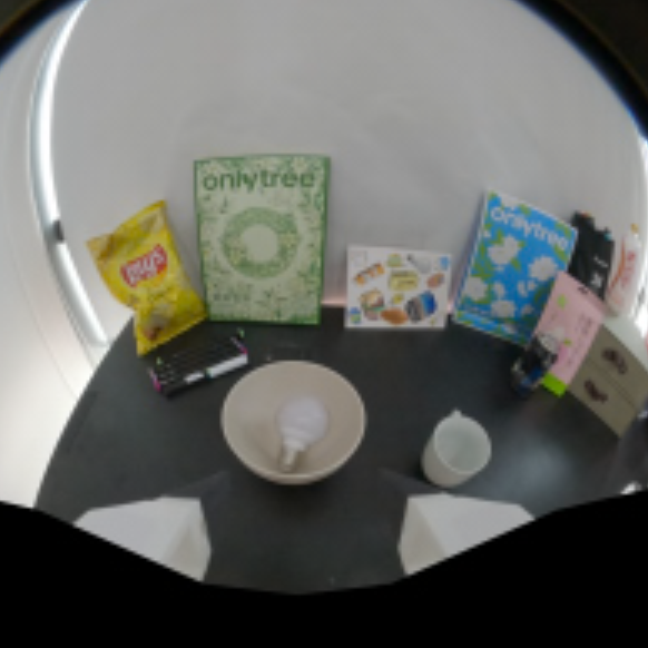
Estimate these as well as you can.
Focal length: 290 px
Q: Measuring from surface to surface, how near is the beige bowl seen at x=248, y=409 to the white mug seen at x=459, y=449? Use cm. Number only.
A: 7.0
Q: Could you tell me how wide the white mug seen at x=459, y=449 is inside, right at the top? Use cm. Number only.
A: 7.0
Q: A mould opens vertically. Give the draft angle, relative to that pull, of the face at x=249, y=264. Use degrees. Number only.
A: 6
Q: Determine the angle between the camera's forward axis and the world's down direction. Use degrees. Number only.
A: 53
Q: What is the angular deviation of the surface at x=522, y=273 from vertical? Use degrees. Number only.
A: 1
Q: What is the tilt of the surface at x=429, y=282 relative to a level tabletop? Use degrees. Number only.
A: 69
